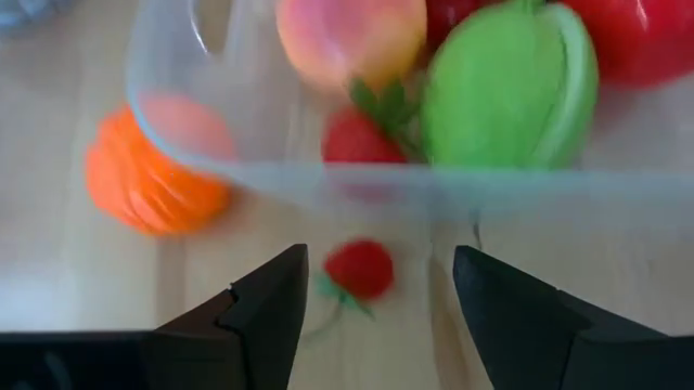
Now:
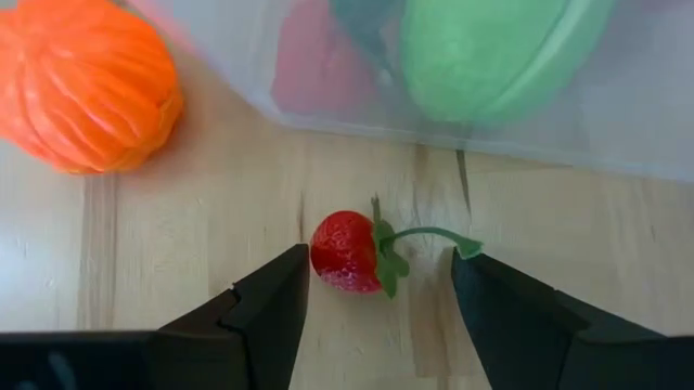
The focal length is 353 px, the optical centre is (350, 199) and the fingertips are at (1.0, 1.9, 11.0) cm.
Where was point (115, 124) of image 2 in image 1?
[186, 196]
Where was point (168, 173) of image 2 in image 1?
[222, 236]
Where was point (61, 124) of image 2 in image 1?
[148, 198]
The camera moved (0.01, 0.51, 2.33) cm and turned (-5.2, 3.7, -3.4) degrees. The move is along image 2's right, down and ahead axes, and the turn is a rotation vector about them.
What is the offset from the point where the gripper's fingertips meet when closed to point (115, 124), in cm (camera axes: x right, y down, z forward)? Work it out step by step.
In image 1: (186, 196)
Lens distortion: small
Corrected for the turn = (186, 196) rotated by (5.2, -3.7, 3.4) degrees = (158, 152)
Parallax in x = 158 - 115 = 43 px
Pixels from centre = 158 - 350 = -192 px
Depth = (focal length × move right - pixels from centre × move ahead) / parallax = (353 × 0.01 - (-192) × 2.33) / 43 = (3.53 - (-447.36)) / 43 = 450.89 / 43 = 10.5 cm
Right of the camera = (x - centre x) × depth / focal length = (115 - 350) × 10.5 / 353 = -7.0 cm
Down from the camera = (y - centre y) × depth / focal length = (124 - 199) × 10.5 / 353 = -2.2 cm
Offset = (right, down, depth) - fingertips = (-7.0, -2.2, 10.5) - (1.0, 1.9, 11.0) = (-8.0, -4.1, -0.5) cm
Is that point where the fingertips would close? no
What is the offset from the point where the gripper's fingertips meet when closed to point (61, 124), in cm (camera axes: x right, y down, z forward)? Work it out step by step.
In image 1: (148, 198)
Lens distortion: small
Corrected for the turn = (148, 198) rotated by (5.2, -3.7, 3.4) degrees = (117, 152)
Parallax in x = 117 - 61 = 56 px
Pixels from centre = 117 - 350 = -233 px
Depth = (focal length × move right - pixels from centre × move ahead) / parallax = (353 × 0.01 - (-233) × 2.33) / 56 = (3.53 - (-542.89)) / 56 = 546.42 / 56 = 9.8 cm
Right of the camera = (x - centre x) × depth / focal length = (61 - 350) × 9.8 / 353 = -8.0 cm
Down from the camera = (y - centre y) × depth / focal length = (124 - 199) × 9.8 / 353 = -2.1 cm
Offset = (right, down, depth) - fingertips = (-8.0, -2.1, 9.8) - (1.0, 1.9, 11.0) = (-9.0, -4.0, -1.2) cm
Is that point where the fingertips would close? no
